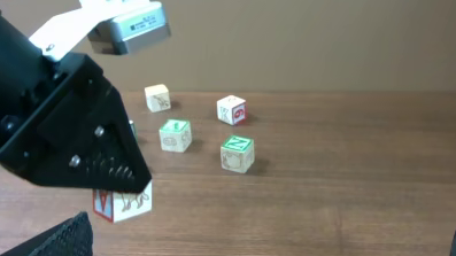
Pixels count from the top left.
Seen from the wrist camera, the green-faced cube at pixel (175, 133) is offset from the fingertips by 121 mm left.
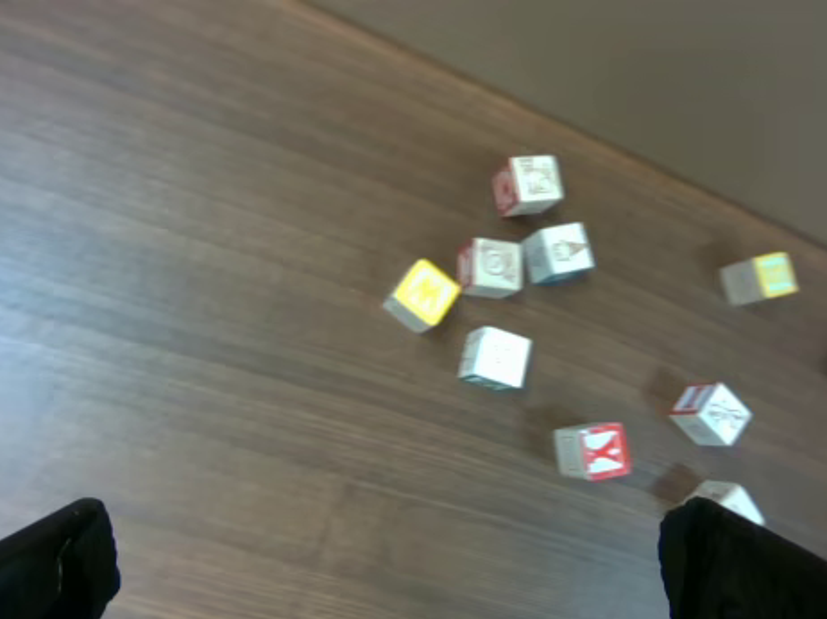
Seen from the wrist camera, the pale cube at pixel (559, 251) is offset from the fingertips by 101 mm right.
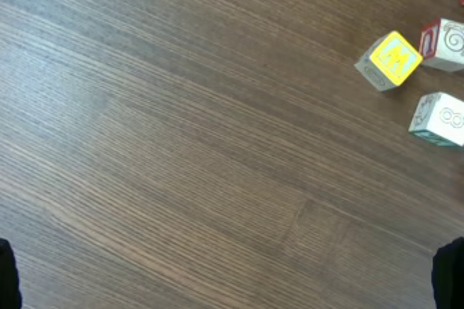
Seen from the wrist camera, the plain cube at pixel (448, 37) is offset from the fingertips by 156 mm right.
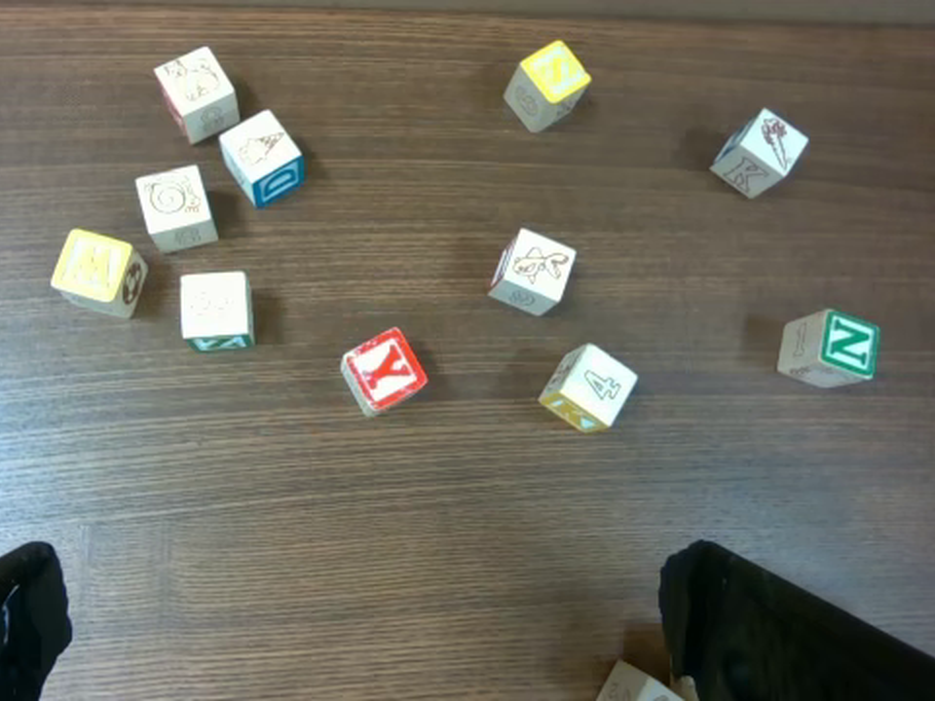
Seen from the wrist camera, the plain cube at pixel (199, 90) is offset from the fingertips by 88 mm left.
